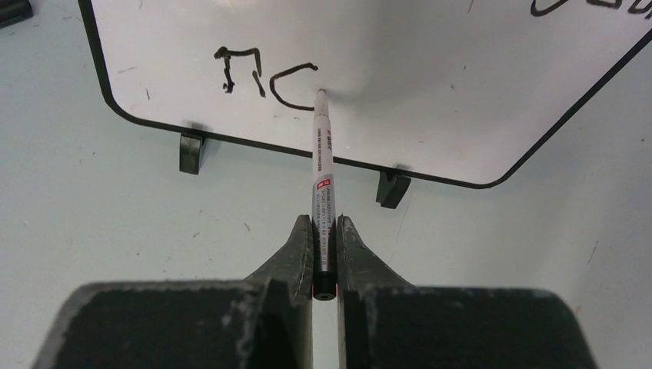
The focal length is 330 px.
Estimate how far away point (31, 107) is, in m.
0.224
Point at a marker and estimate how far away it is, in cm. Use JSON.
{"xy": [322, 177], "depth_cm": 15.3}
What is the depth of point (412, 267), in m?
0.288
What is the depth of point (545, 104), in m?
0.213
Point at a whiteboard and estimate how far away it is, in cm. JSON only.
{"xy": [456, 78], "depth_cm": 20.6}
